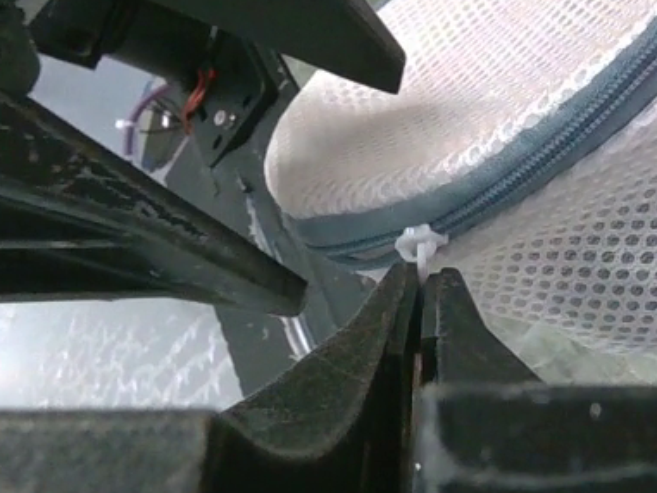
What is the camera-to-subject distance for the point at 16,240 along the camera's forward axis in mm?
150

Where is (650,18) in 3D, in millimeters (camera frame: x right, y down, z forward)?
(56, -40, 121)

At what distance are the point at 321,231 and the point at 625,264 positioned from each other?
2.53 inches

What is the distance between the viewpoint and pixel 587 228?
0.467 ft

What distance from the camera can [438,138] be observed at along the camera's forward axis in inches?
6.03

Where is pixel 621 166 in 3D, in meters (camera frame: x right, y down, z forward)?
(0.052, -0.014, 0.127)

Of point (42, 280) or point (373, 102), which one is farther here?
point (373, 102)

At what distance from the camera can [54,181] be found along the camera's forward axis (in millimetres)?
128

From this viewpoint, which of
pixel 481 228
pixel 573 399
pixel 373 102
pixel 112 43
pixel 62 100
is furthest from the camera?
pixel 62 100

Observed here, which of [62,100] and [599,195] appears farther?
[62,100]

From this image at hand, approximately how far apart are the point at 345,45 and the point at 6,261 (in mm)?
89

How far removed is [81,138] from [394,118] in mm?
72

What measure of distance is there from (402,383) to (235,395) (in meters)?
0.342

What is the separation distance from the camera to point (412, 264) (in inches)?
5.51

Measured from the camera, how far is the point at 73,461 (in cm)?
3.5

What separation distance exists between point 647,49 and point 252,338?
1.073ft

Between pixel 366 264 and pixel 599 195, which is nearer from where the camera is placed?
pixel 599 195

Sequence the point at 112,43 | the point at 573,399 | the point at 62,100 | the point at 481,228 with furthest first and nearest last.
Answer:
the point at 62,100
the point at 112,43
the point at 481,228
the point at 573,399

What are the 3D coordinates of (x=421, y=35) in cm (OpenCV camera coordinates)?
(2.5, -5.7, 19.8)

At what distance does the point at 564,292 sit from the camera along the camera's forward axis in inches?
6.09

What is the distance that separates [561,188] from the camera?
131 mm

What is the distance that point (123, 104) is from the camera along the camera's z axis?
0.628 meters

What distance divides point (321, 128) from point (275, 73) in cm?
28.8
